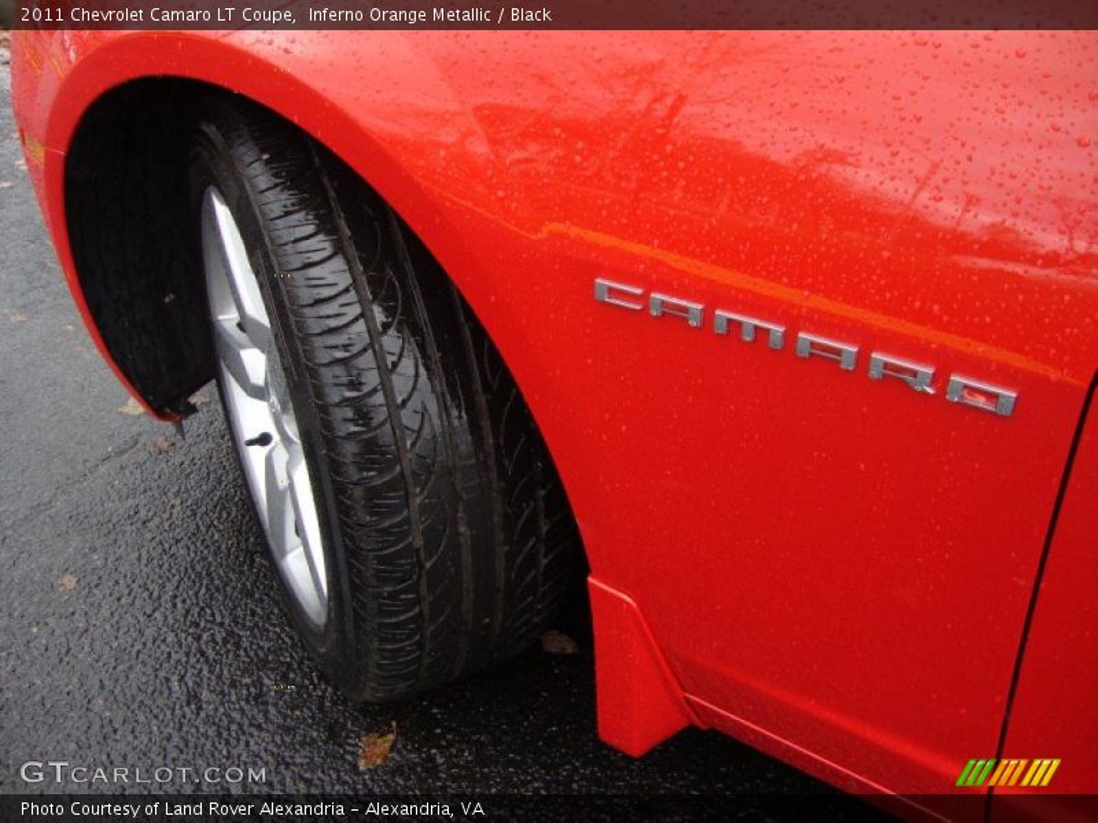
[request] Is the tire's width under 0.3 m?
(A) Yes
(B) No
[reply] A
[request] What's the physical length of the chrome camaro badge?
(A) 0.6 m
(B) 0.2 m
(C) 0.3 m
(D) 0.1 m
[reply] C
[request] What's the range from the camera to the chrome camaro badge?
(A) 3.2 m
(B) 2.0 m
(C) 1.3 m
[reply] C
